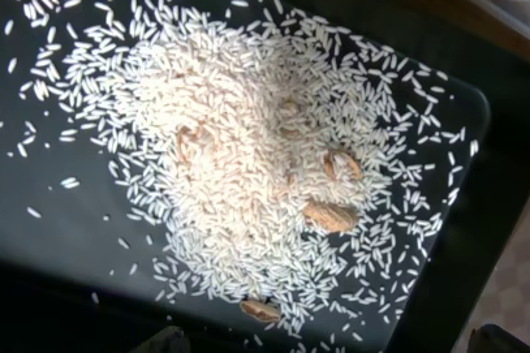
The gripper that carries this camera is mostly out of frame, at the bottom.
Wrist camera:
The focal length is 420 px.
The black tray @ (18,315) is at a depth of 18 cm.
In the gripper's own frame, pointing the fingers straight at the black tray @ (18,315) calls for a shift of 14 cm to the left and 6 cm down.
